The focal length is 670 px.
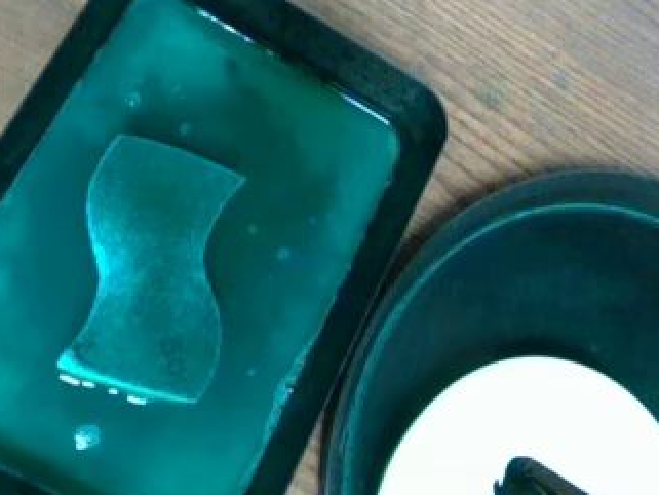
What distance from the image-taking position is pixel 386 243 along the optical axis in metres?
0.357

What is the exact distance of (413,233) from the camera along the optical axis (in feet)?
1.255

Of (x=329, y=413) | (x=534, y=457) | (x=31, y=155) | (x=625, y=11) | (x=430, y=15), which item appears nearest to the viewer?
(x=31, y=155)

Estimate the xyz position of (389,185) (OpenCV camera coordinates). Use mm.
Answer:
(31, -34, 377)

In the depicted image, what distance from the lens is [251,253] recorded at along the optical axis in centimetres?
34.4

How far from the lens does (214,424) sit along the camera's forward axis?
0.322 metres

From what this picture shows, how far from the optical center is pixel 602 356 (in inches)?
15.93

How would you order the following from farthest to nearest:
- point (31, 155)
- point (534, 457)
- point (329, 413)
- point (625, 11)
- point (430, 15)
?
point (625, 11) > point (430, 15) > point (534, 457) > point (329, 413) > point (31, 155)

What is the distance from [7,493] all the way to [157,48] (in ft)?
0.763

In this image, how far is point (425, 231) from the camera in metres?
0.386

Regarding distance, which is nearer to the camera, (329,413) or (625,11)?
(329,413)

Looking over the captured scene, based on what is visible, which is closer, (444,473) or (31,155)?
(31,155)

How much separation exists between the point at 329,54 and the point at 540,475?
1.020ft

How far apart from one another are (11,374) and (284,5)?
0.234 metres

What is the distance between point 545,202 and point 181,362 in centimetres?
22.8

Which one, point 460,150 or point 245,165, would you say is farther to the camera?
point 460,150

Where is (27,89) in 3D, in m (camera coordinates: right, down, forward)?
(-0.153, -0.081, 0.322)

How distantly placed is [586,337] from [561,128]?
0.128 metres

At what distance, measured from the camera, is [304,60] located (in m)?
0.370

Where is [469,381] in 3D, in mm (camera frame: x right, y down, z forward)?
(74, 72, 372)

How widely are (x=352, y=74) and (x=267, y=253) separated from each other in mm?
110

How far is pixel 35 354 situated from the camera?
0.299m

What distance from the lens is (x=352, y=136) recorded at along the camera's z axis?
1.233ft
